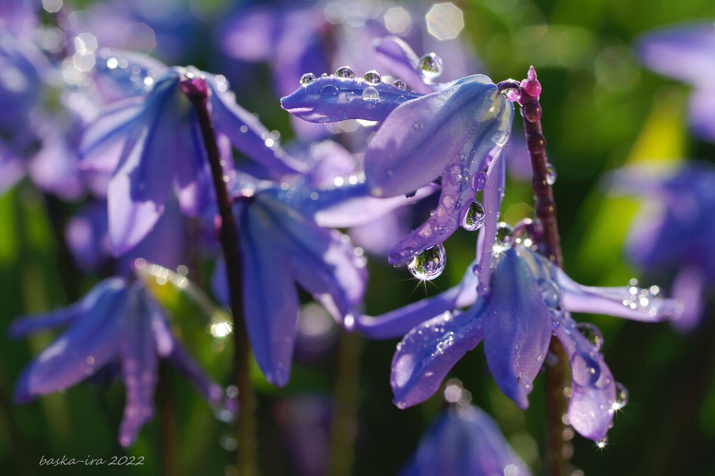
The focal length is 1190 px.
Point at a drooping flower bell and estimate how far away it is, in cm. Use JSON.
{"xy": [515, 335], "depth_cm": 9.3}
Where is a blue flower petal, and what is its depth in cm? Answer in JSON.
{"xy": [267, 296], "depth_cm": 10.9}
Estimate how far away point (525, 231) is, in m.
0.103
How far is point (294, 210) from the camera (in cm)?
11.2
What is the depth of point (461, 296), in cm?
10.4
